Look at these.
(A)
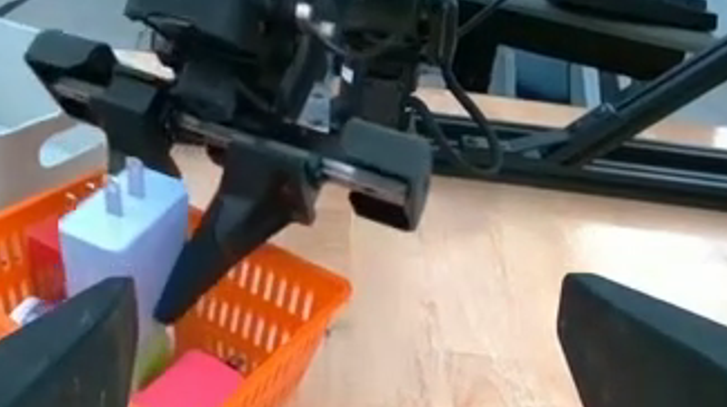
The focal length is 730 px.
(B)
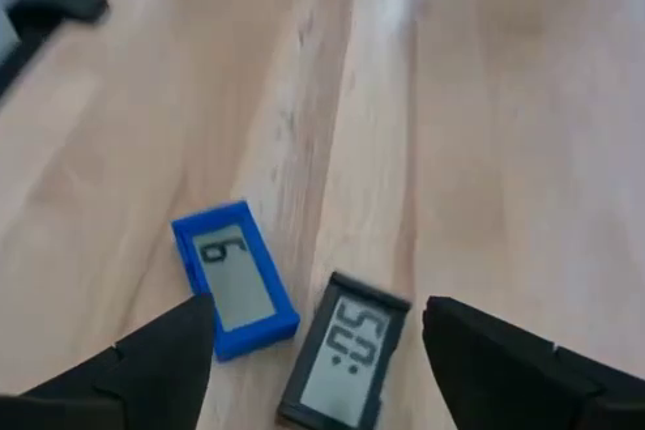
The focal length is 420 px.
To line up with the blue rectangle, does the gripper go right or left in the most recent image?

left

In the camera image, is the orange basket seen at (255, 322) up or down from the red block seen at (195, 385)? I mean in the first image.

up

